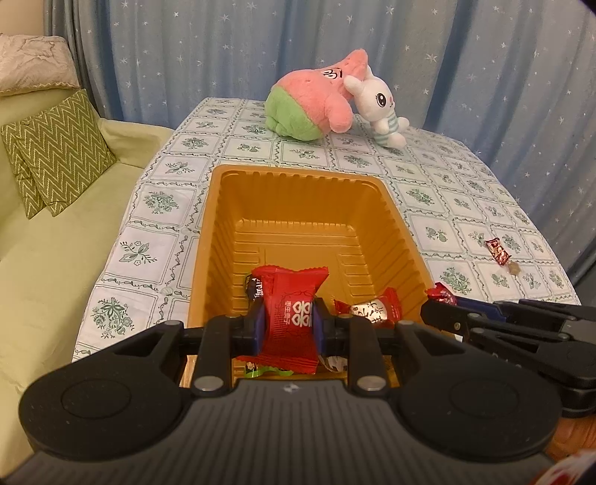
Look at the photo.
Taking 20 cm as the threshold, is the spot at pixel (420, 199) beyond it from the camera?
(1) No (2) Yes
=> (2) Yes
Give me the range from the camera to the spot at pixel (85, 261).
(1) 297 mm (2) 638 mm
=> (2) 638 mm
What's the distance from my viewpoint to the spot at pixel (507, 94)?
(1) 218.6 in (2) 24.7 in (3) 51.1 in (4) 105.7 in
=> (2) 24.7 in
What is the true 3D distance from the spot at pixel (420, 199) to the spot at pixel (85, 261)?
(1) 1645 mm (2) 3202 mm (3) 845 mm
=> (3) 845 mm
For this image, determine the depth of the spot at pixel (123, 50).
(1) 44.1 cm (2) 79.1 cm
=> (2) 79.1 cm
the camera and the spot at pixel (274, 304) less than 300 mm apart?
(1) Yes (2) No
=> (1) Yes
